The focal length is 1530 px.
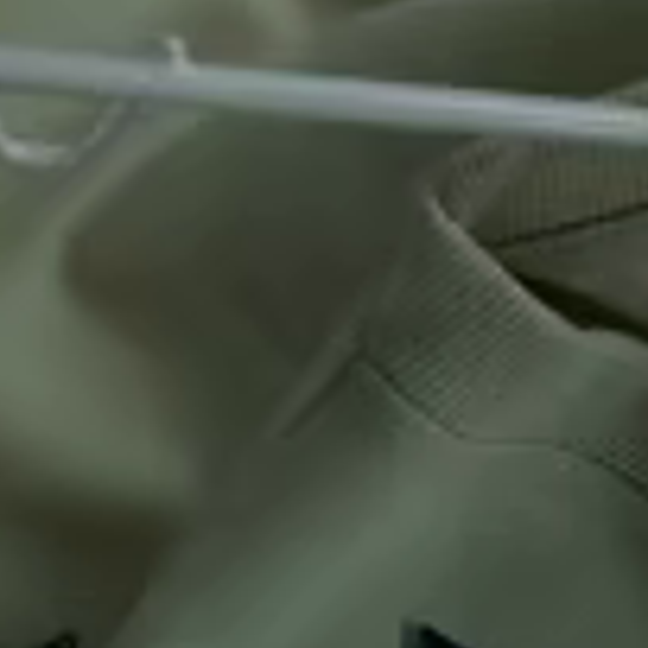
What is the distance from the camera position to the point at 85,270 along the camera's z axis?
324mm

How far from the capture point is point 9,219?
0.323m

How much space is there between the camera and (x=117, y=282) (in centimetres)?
32.3

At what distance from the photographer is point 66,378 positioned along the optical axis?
319 mm

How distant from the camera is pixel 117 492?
1.031 ft
